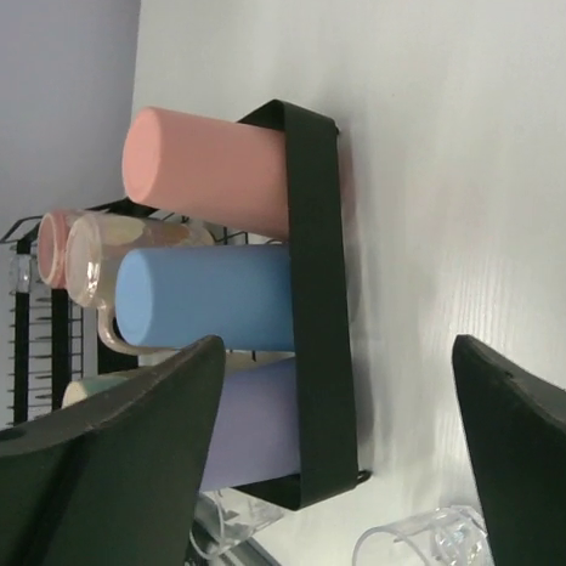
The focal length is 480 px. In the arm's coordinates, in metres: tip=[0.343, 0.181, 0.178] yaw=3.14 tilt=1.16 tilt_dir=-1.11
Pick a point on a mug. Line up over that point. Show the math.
Mug: at (177, 295)
Spot straight below the gripper: (549, 334)
Offset right in the image ≈ -0.164 m
Offset up in the image ≈ 0.021 m
Image right, in the arm's axes = (cos(yaw), sin(yaw)) = (cos(3.14), sin(3.14)) = (-1.000, 0.002)
Image up, in the arm's axes = (-sin(yaw), cos(yaw)) = (-0.002, -1.000)
Move = offset right · image right + offset up · image up = -0.164 · (-1.000, 0.002) + 0.021 · (-0.002, -1.000) = (0.164, -0.021) m
Target = tip + move = (0.343, 0.181) + (0.164, -0.021) = (0.507, 0.160) m
Length of the move = √(0.164² + (-0.021)²) = 0.165 m
Already lined up (within 0.02 m)? 0.165 ≥ 0.02, so no
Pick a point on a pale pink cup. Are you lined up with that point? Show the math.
Pale pink cup: at (202, 168)
Spot straight below the gripper: (549, 334)
Offset right in the image ≈ -0.159 m
Offset up in the image ≈ 0.101 m
Image right, in the arm's axes = (cos(yaw), sin(yaw)) = (cos(3.14), sin(3.14)) = (-1.000, 0.002)
Image up, in the arm's axes = (-sin(yaw), cos(yaw)) = (-0.002, -1.000)
Move = offset right · image right + offset up · image up = -0.159 · (-1.000, 0.002) + 0.101 · (-0.002, -1.000) = (0.159, -0.101) m
Target = tip + move = (0.343, 0.181) + (0.159, -0.101) = (0.502, 0.080) m
Length of the move = √(0.159² + (-0.101)²) = 0.188 m
Lined up (within 0.02 m)? 0.188 ≥ 0.02, so no
